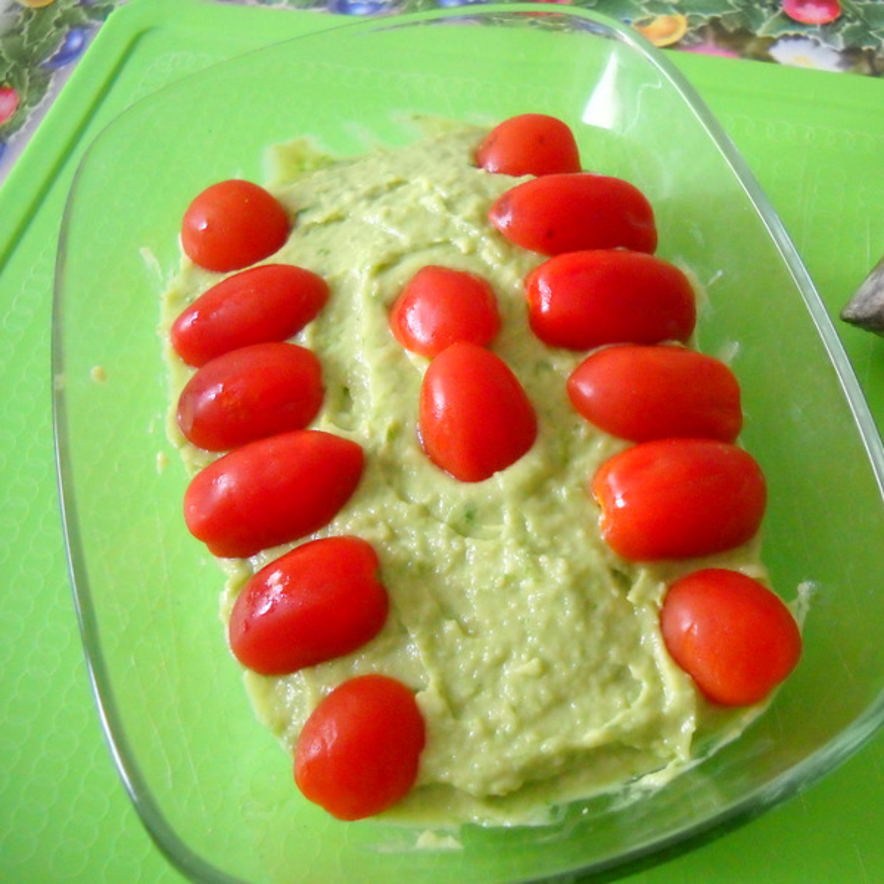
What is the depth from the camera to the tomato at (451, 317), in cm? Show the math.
Edges: (389, 315), (500, 315)
True span across the line of sight ~ 2.3 cm
Apparent span = 500 - 389 = 111 px
Focal length ~ 1290 px
Distance from the camera = focal length * true span / apparent span = 1290 * 2.3 / 111 = 26.7 cm
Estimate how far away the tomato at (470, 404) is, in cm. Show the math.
Edges: (472, 343), (472, 482)
True span across the line of sight ~ 2.7 cm
Apparent span = 482 - 343 = 139 px
Distance from the camera = focal length * true span / apparent span = 1290 * 2.7 / 139 = 25.1 cm
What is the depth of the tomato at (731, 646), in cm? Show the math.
Edges: (662, 637), (801, 637)
True span across the line of sight ~ 2.4 cm
Apparent span = 801 - 662 = 139 px
Distance from the camera = focal length * true span / apparent span = 1290 * 2.4 / 139 = 22.3 cm
